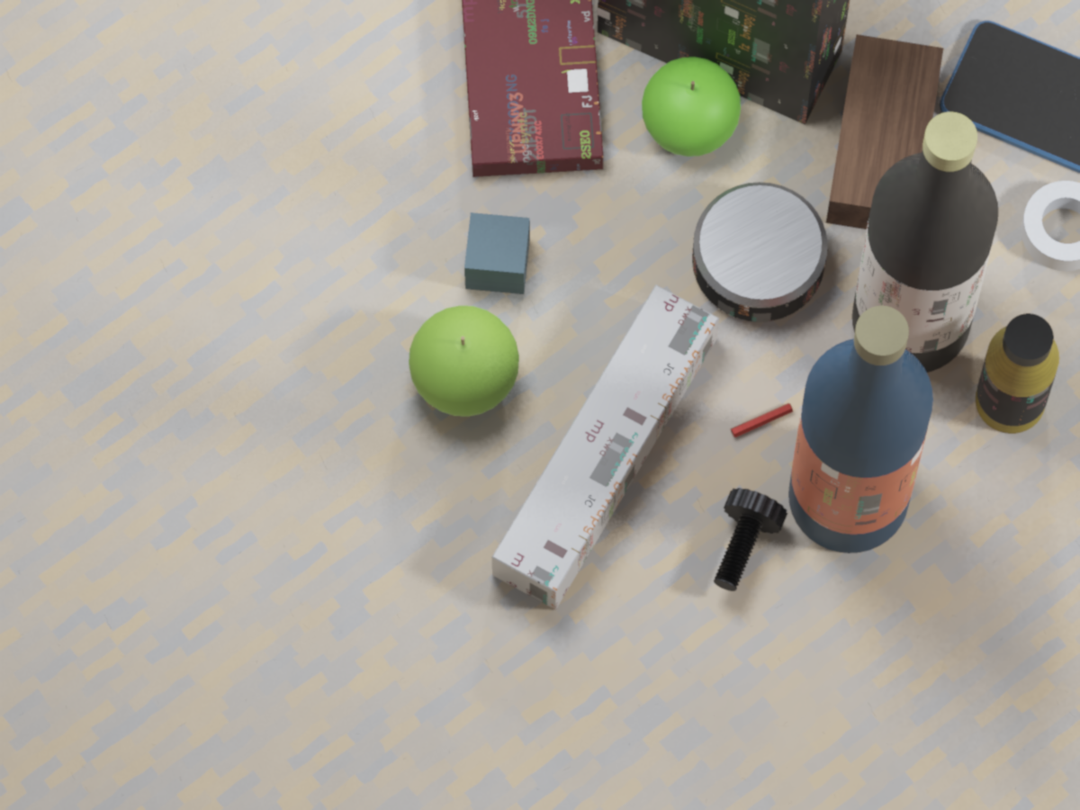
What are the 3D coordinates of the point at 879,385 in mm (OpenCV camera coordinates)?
(195, -11, 2609)

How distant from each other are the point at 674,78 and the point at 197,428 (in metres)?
0.375

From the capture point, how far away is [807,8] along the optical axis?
9.084 feet

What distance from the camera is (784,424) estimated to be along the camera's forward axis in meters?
2.866

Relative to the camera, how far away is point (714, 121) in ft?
9.450

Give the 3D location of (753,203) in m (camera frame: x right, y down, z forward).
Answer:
(0.135, -0.127, 2.878)

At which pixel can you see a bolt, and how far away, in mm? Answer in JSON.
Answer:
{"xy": [746, 532], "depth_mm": 2817}

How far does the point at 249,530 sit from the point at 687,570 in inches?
10.82

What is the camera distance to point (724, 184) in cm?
292.0

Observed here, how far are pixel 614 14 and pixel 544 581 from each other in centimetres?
38.2

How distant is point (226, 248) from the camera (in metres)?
2.906

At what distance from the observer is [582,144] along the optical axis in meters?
2.905

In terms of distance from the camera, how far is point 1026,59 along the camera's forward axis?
2.939m

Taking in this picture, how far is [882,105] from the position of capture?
9.501ft

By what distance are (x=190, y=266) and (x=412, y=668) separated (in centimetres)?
30.3
